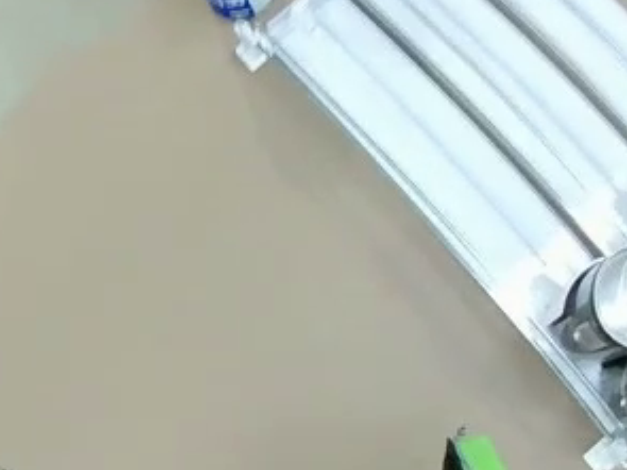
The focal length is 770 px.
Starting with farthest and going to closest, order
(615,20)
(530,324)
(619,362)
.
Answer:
(615,20) → (530,324) → (619,362)

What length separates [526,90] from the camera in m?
0.512

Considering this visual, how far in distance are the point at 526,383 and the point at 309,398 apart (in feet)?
0.464

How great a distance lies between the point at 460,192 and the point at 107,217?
244 millimetres

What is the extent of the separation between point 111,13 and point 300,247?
124.4 cm

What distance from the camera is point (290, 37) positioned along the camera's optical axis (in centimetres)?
53.6

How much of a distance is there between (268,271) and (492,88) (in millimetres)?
197

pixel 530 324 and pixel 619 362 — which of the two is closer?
pixel 619 362

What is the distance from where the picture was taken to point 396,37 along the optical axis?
0.530 meters

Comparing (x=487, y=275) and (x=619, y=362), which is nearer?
(x=619, y=362)

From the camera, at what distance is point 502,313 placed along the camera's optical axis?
49.0 cm

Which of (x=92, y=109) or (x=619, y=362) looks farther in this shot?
(x=92, y=109)

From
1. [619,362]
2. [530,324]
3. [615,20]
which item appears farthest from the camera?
[615,20]

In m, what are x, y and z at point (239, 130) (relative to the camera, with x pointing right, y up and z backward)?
(-0.051, 0.073, -0.534)

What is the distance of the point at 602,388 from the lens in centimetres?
46.4

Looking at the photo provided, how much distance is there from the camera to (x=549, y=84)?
0.512 meters

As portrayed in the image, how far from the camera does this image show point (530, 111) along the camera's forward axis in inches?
20.03

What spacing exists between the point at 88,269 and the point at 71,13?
123.8 cm

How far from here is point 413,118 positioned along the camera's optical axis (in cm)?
51.5

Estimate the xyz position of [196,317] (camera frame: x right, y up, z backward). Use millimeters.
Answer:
(-78, -56, -511)

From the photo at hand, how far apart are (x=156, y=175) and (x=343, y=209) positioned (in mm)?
134

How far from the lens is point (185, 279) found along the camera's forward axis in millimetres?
516

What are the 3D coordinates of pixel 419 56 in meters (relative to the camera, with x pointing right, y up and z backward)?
(0.076, 0.123, -0.525)
